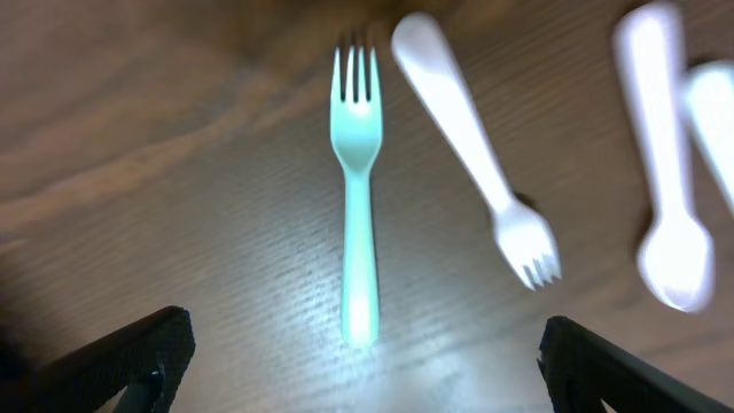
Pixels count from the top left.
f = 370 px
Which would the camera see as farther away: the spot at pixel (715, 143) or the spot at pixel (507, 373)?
the spot at pixel (507, 373)
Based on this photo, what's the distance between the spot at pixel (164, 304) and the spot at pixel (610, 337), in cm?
about 26.5 cm
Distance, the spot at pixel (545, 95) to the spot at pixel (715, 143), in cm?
about 9.3 cm
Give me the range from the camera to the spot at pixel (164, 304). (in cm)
about 21.4 cm
